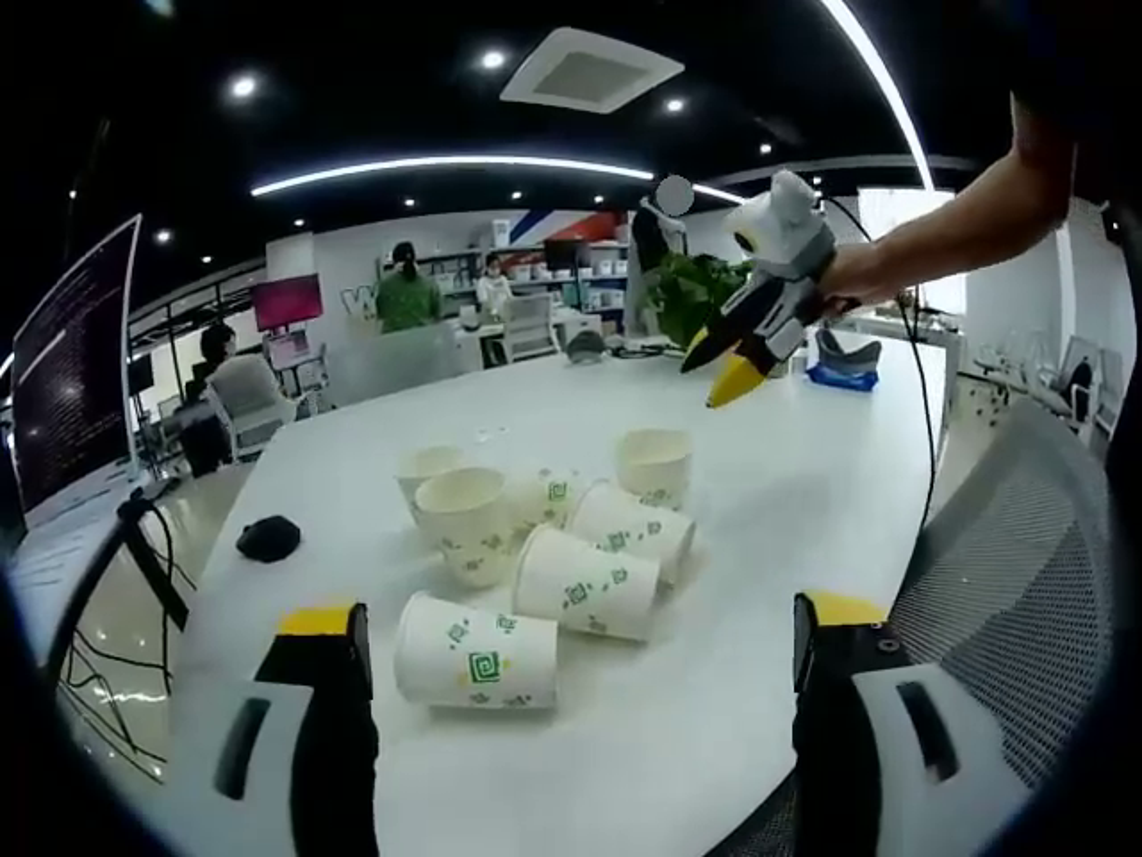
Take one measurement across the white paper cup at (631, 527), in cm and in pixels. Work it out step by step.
Physical size ≈ 8.9 cm
Edges: (580, 502), (686, 554)
Size in the image = √((686 − 580)² + (554 − 502)²) = 118 px
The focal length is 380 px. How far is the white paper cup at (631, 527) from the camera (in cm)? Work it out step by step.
Depth = focal length × physical size / size in the image = 380 × 8.9 / 118 = 28.7 cm
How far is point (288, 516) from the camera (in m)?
0.41
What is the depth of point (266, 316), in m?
1.95
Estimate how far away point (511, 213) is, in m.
5.27
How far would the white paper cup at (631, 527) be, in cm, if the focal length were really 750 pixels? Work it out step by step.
Depth = focal length × physical size / size in the image = 750 × 8.9 / 118 = 56.6 cm
